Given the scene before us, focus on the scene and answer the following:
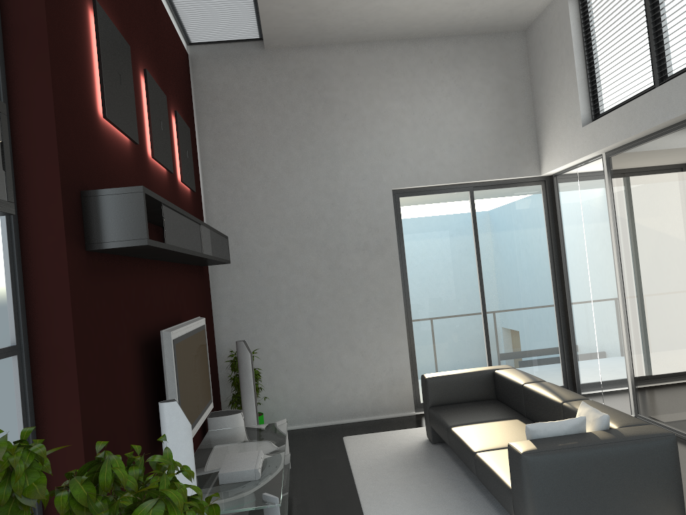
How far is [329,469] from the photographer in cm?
536

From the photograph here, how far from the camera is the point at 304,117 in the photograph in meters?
7.09

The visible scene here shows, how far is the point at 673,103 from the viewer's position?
4.68m

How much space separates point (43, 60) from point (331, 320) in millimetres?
4760

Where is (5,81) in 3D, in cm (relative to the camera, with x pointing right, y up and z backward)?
(-154, 80, -270)

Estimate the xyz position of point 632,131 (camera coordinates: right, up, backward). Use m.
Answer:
(2.57, 1.12, -5.28)

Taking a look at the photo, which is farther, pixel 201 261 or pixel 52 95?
pixel 201 261

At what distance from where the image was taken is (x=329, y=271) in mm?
7043

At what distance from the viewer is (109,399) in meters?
3.09

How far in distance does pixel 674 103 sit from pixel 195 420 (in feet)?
14.4

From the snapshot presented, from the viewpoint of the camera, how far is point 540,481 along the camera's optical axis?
3252mm

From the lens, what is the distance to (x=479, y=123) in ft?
23.8

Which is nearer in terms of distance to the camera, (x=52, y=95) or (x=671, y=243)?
(x=52, y=95)

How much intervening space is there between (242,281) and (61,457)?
433 cm

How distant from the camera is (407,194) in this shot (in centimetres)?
725

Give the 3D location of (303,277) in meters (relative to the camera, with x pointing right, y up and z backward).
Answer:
(-0.46, -0.23, -7.02)

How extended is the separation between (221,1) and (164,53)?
950 millimetres

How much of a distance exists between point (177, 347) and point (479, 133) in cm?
479

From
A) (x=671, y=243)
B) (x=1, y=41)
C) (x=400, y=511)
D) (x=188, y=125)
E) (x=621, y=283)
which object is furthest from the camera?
(x=188, y=125)

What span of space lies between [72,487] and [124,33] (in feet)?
12.3

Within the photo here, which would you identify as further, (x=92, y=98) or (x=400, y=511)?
(x=400, y=511)

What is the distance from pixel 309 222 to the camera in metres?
7.05

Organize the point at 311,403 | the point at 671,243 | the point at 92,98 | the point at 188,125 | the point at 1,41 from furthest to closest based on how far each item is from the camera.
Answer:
1. the point at 311,403
2. the point at 188,125
3. the point at 671,243
4. the point at 92,98
5. the point at 1,41
